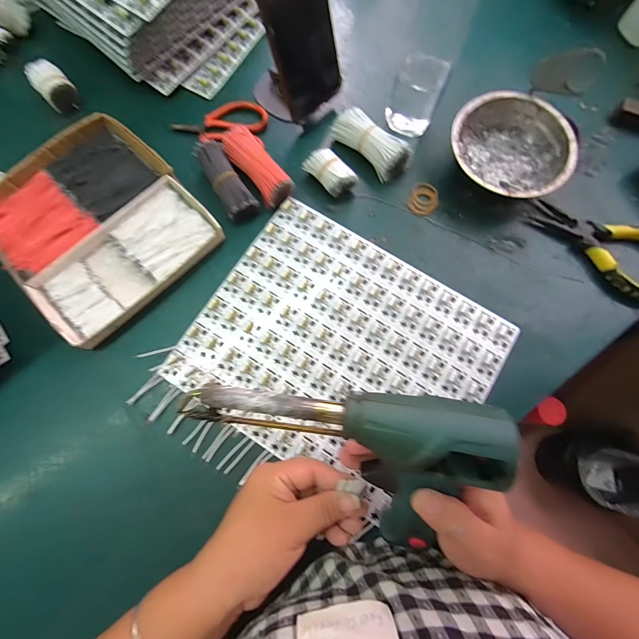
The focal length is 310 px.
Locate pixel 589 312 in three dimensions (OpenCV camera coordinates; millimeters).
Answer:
(280, -6, 336)

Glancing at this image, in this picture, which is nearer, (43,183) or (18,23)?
(43,183)

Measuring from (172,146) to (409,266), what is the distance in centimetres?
31.2

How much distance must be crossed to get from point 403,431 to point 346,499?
9.6 cm

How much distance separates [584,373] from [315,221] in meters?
0.86

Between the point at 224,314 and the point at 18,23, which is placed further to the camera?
the point at 18,23

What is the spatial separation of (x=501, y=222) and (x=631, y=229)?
0.12 meters

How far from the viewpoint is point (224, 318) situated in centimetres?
32.5

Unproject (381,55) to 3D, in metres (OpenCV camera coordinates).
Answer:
(0.078, -0.336, 0.420)

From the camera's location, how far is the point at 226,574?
0.18 metres

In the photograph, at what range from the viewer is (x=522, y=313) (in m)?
0.34

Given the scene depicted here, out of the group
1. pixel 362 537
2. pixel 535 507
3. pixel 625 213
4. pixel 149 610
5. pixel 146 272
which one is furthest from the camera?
pixel 535 507

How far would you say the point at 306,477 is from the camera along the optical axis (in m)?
0.22

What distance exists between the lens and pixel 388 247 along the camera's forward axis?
358mm

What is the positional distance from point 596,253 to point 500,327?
5.11 inches

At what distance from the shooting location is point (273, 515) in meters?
0.20

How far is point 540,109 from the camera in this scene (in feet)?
1.18

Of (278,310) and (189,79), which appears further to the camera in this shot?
(189,79)

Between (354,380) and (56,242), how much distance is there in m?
0.35

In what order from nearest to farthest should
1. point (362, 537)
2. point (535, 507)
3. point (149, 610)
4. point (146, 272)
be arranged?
point (149, 610)
point (362, 537)
point (146, 272)
point (535, 507)

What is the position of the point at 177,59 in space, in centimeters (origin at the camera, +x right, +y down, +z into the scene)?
(-17.4, -31.4, 38.8)

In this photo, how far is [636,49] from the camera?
426 mm

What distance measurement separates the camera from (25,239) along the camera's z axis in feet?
1.05
